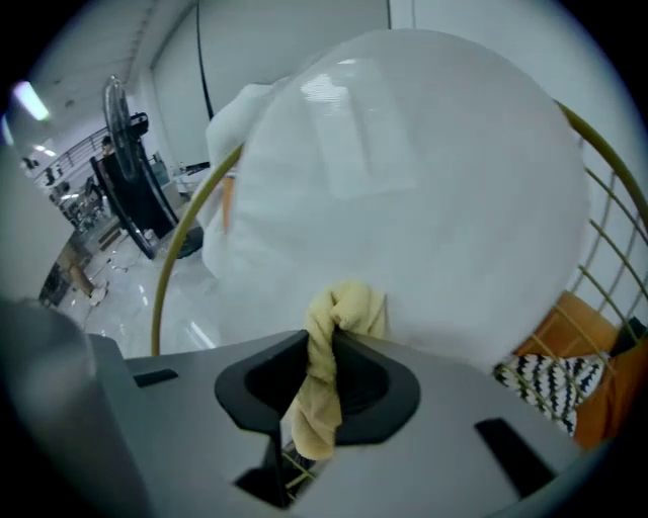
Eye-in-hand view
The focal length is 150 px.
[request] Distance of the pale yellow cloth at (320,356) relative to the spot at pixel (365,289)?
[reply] 58 millimeters.
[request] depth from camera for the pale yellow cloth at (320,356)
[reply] 96 millimeters.
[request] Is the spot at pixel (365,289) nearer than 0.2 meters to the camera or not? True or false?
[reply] True.
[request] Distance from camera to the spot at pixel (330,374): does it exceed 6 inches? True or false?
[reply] False.
